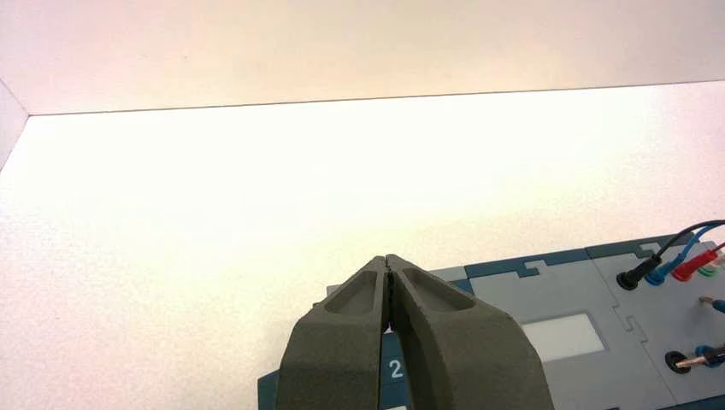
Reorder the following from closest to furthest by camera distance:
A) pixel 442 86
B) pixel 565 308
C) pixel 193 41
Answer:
pixel 565 308, pixel 193 41, pixel 442 86

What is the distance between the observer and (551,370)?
230 millimetres

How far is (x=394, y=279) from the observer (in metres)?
0.117

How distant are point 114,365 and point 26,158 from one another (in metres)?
0.215

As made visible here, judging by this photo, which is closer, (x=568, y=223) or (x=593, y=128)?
(x=568, y=223)

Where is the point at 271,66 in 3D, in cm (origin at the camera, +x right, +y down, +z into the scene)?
(-8.4, -13.1, 34.4)

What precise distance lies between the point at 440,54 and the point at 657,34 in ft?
0.752

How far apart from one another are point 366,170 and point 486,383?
0.269 m

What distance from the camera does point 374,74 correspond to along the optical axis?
0.367 m

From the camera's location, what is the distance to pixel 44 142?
0.328 metres

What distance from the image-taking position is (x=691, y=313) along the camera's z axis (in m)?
0.255

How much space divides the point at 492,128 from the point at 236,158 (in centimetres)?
24.7

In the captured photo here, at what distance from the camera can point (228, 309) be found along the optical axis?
25.1 cm

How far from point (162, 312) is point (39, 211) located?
142mm

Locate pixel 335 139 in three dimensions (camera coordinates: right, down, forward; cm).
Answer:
(-2.4, -6.3, 35.0)

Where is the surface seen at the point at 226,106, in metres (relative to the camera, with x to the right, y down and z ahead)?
(-0.135, -0.100, 0.368)

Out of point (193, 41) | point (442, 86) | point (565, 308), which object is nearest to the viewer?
point (565, 308)

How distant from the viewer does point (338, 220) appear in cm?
29.7

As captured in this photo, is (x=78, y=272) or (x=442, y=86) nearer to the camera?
(x=78, y=272)

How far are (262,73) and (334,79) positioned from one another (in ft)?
0.227

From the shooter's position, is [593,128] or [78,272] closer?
[78,272]

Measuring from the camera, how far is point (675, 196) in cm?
33.0

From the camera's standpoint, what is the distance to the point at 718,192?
0.334 metres
